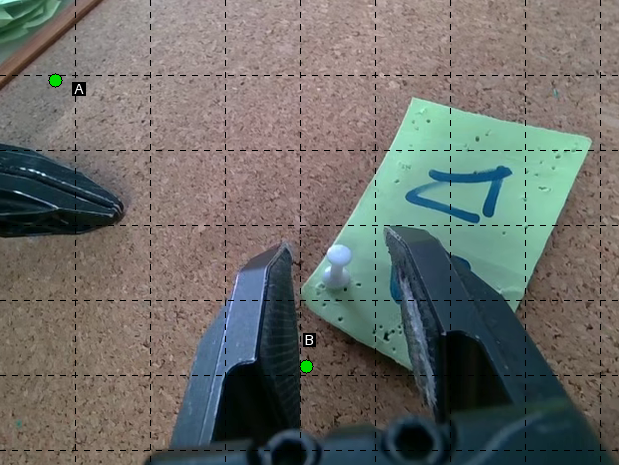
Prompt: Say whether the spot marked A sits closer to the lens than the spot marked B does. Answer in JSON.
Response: {"result": false}

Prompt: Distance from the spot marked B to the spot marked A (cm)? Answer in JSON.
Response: {"result_cm": 20.8}

